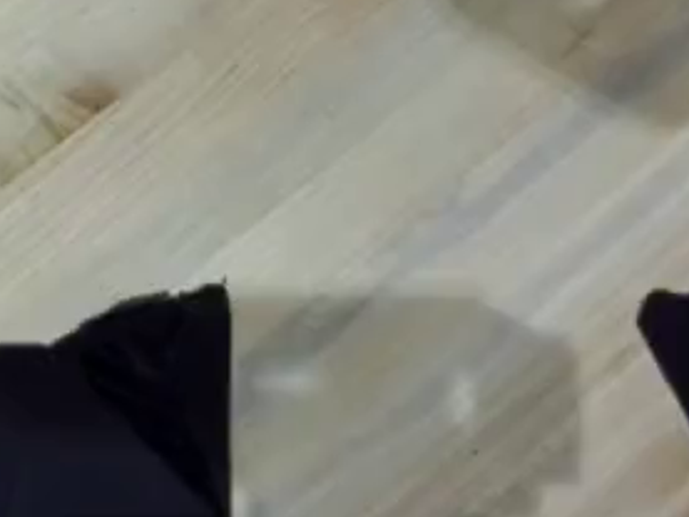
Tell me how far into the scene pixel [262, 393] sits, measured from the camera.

43.0 centimetres, roughly.

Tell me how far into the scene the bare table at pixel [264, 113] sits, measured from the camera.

44.4 centimetres, roughly.

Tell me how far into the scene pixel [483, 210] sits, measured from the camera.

45.1 centimetres, roughly.

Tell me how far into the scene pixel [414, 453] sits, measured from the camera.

43.5 centimetres, roughly.

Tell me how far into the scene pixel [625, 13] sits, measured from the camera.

46.8 centimetres, roughly.

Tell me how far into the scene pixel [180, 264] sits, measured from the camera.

43.2 centimetres, roughly.

